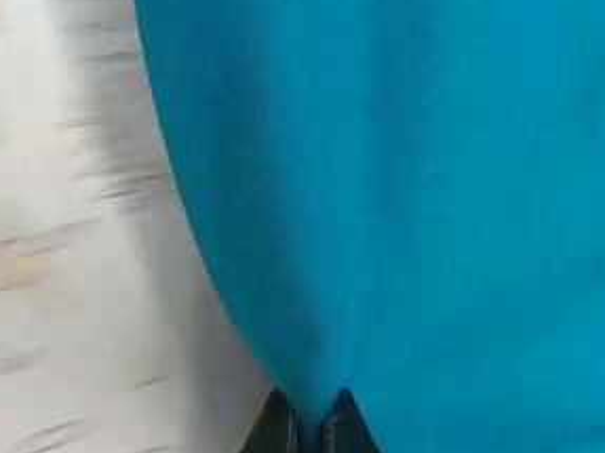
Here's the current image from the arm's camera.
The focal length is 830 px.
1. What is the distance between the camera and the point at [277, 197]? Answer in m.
about 0.151 m
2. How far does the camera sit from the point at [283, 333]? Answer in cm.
about 15.3 cm
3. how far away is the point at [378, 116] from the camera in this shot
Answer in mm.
about 153 mm
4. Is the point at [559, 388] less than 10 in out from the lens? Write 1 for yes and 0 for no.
1
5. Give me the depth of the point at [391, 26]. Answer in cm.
about 15.1 cm
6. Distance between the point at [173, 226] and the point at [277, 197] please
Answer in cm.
about 2.0 cm
